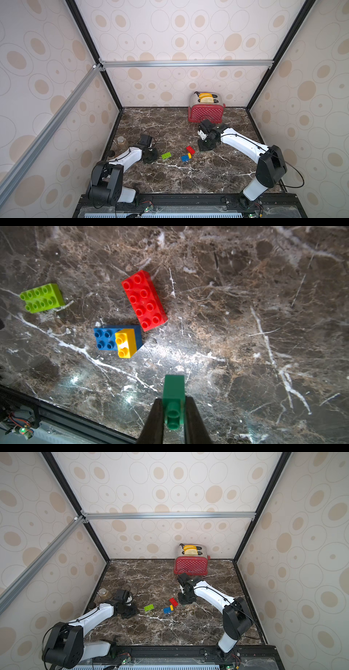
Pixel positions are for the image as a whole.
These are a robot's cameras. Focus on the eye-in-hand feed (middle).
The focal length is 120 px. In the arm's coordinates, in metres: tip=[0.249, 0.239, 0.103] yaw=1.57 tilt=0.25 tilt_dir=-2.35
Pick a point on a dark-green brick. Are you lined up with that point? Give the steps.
Dark-green brick: at (173, 388)
Where the gripper would land: (174, 404)
Error right in the picture ≈ 0.000 m
Error up in the picture ≈ 0.015 m
Picture right, in the arm's axes = (cos(yaw), sin(yaw)) = (cos(1.57), sin(1.57)) = (0.001, 1.000)
Picture up, in the arm's axes = (-sin(yaw), cos(yaw)) = (-1.000, 0.001)
Move = error right * picture right + error up * picture up = 0.000 * (0.001, 1.000) + 0.015 * (-1.000, 0.001) = (-0.015, 0.000) m
Target = tip + move = (0.249, 0.239) + (-0.015, 0.000) = (0.234, 0.239) m
Length of the move = sqrt((-0.015)^2 + 0.000^2) = 0.015 m
Lined up (within 0.02 m)? 0.015 < 0.02, so yes
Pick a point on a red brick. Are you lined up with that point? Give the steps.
Red brick: at (144, 300)
Where the gripper would land: (174, 404)
Error right in the picture ≈ -0.052 m
Error up in the picture ≈ 0.070 m
Picture right, in the arm's axes = (cos(yaw), sin(yaw)) = (cos(1.57), sin(1.57)) = (0.001, 1.000)
Picture up, in the arm's axes = (-sin(yaw), cos(yaw)) = (-1.000, 0.001)
Move = error right * picture right + error up * picture up = -0.052 * (0.001, 1.000) + 0.070 * (-1.000, 0.001) = (-0.070, -0.052) m
Target = tip + move = (0.249, 0.239) + (-0.070, -0.052) = (0.179, 0.187) m
Length of the move = sqrt((-0.070)^2 + (-0.052)^2) = 0.087 m
Lined up (within 0.02 m)? 0.087 >= 0.02, so no
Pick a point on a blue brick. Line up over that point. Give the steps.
Blue brick: at (105, 340)
Where the gripper would land: (174, 404)
Error right in the picture ≈ -0.117 m
Error up in the picture ≈ 0.017 m
Picture right, in the arm's axes = (cos(yaw), sin(yaw)) = (cos(1.57), sin(1.57)) = (0.001, 1.000)
Picture up, in the arm's axes = (-sin(yaw), cos(yaw)) = (-1.000, 0.001)
Move = error right * picture right + error up * picture up = -0.117 * (0.001, 1.000) + 0.017 * (-1.000, 0.001) = (-0.017, -0.117) m
Target = tip + move = (0.249, 0.239) + (-0.017, -0.117) = (0.232, 0.122) m
Length of the move = sqrt((-0.017)^2 + (-0.117)^2) = 0.118 m
Lined up before moving (within 0.02 m)? 0.118 >= 0.02, so no
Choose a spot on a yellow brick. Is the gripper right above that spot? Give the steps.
Yellow brick: at (125, 343)
Where the gripper would land: (174, 404)
Error right in the picture ≈ -0.072 m
Error up in the picture ≈ 0.023 m
Picture right, in the arm's axes = (cos(yaw), sin(yaw)) = (cos(1.57), sin(1.57)) = (0.001, 1.000)
Picture up, in the arm's axes = (-sin(yaw), cos(yaw)) = (-1.000, 0.001)
Move = error right * picture right + error up * picture up = -0.072 * (0.001, 1.000) + 0.023 * (-1.000, 0.001) = (-0.023, -0.072) m
Target = tip + move = (0.249, 0.239) + (-0.023, -0.072) = (0.226, 0.167) m
Length of the move = sqrt((-0.023)^2 + (-0.072)^2) = 0.076 m
Lined up (within 0.02 m)? 0.076 >= 0.02, so no
